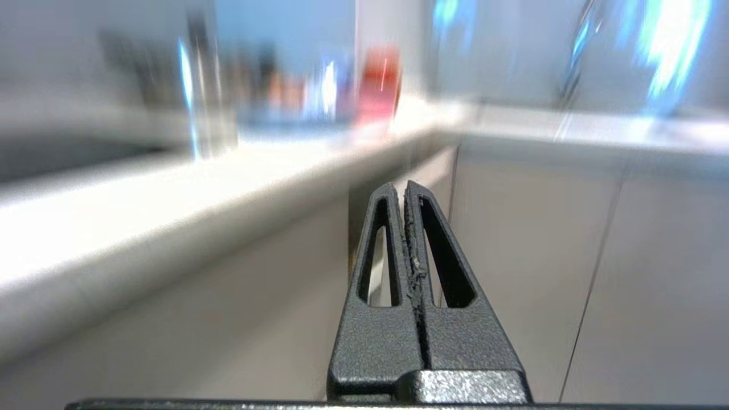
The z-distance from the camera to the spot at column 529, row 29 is 112.8 cm.
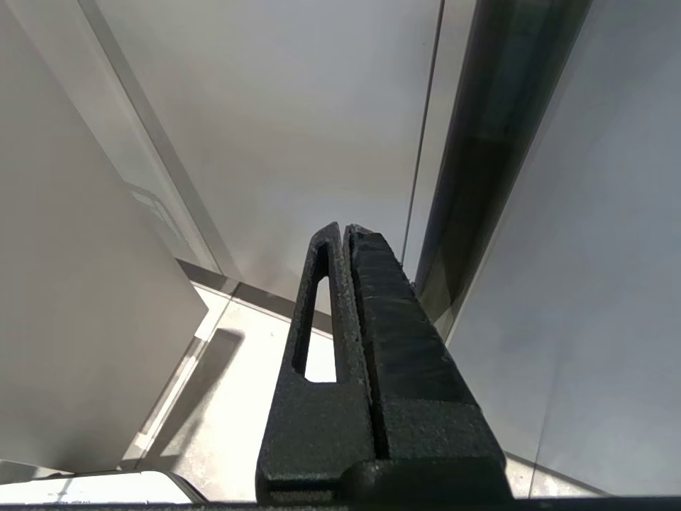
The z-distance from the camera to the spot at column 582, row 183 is 23.7 cm.
